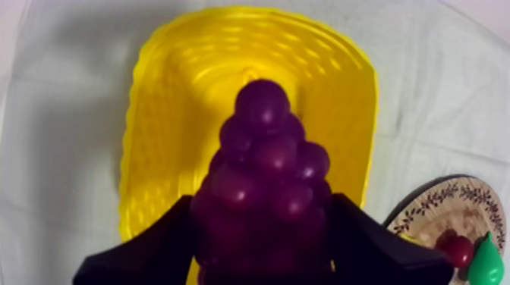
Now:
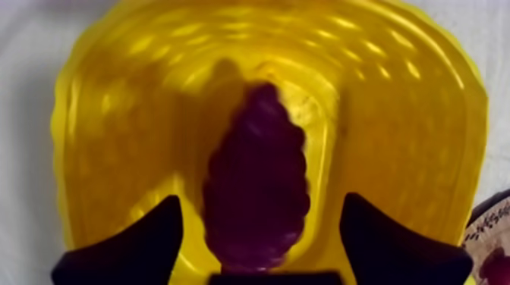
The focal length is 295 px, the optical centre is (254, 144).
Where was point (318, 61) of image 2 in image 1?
[282, 67]
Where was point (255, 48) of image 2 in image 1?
[241, 58]
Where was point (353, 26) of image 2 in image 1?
[296, 38]
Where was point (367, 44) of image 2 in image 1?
[308, 50]
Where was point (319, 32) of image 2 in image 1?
[279, 44]
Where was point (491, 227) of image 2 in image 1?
[436, 205]
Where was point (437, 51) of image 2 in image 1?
[344, 48]
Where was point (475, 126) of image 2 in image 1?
[371, 89]
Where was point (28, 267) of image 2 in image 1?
[47, 221]
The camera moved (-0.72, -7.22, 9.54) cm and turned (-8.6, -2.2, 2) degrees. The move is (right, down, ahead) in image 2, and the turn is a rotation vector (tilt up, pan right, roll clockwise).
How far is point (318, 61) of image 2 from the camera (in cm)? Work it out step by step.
Match in image 1: (282, 67)
Lens distortion: small
Without the rotation = (282, 67) rotated by (8.6, 2.2, -2) degrees = (292, 16)
Shift in y = 16 - 61 = -45 px
Pixels from centre = 16 - 144 = -128 px
Depth = (focal length * move down - pixels from centre * move ahead) / shift = (295 * (-7.22) - (-128) * 9.54) / (-45) = (-2129.9 - (-1221.12)) / (-45) = -908.78 / (-45) = 20.2 cm
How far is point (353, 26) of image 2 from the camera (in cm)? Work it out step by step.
Match in image 1: (296, 38)
Lens distortion: too large to triangulate
Depth ≈ 13.4 cm
